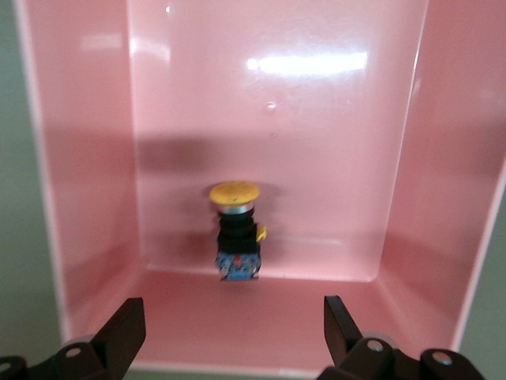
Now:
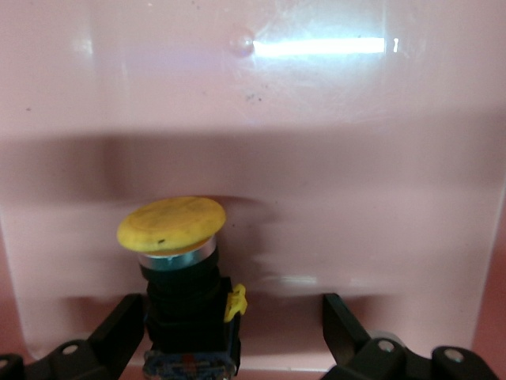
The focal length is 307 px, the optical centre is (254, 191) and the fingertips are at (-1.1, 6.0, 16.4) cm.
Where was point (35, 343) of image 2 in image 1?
[146, 256]
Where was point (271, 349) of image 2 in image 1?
[275, 264]
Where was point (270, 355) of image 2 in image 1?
[274, 267]
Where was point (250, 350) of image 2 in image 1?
[264, 263]
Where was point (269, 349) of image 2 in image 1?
[274, 264]
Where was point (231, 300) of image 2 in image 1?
[259, 231]
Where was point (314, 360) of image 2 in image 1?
[297, 272]
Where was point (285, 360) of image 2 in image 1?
[281, 271]
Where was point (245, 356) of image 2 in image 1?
[262, 265]
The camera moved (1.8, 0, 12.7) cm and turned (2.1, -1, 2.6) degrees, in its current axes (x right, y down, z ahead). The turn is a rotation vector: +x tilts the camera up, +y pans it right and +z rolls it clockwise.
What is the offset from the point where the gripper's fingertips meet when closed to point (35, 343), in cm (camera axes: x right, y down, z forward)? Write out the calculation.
Match in image 1: (146, 256)
Lens distortion: small
With the camera's turn undone = (146, 256) rotated by (-2.1, 1, -2.6) degrees = (154, 272)
Parallax in x = 154 - 35 = 119 px
Pixels from centre = 154 - 254 = -100 px
Depth = (focal length * move right - pixels from centre * move ahead) / parallax = (307 * 1.8 - (-100) * 12.7) / 119 = (552.6 - (-1270)) / 119 = 1822.6 / 119 = 15.3 cm
Right of the camera ≈ -11.1 cm
Down from the camera ≈ 7.7 cm
Offset = (right, down, depth) - fingertips = (-11.1, 7.7, 15.3) - (-1.1, 6.0, 16.4) = (-10.0, 1.7, -1.1) cm
If I closed now, would that point be between the fingertips? no
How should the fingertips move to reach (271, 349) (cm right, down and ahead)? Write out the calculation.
Match in image 1: (275, 264)
Lens distortion: small
With the camera's turn undone = (275, 264) rotated by (-2.1, 1, -2.6) degrees = (284, 275)
Parallax in y = 275 - 349 = -74 px
Pixels from centre = 275 - 191 = 84 px
Depth = (focal length * move down - pixels from centre * move ahead) / parallax = (307 * 0 - 84 * 12.7) / (-74) = (0 - 1066.8) / (-74) = -1066.8 / (-74) = 14.4 cm
Right of the camera = (x - centre x) * depth / focal length = (271 - 254) * 14.4 / 307 = 0.8 cm
Down from the camera = (y - centre y) * depth / focal length = (349 - 191) * 14.4 / 307 = 7.4 cm
Offset = (right, down, depth) - fingertips = (0.8, 7.4, 14.4) - (-1.1, 6.0, 16.4) = (1.9, 1.4, -2.0) cm
If I closed now, would that point be between the fingertips? maybe
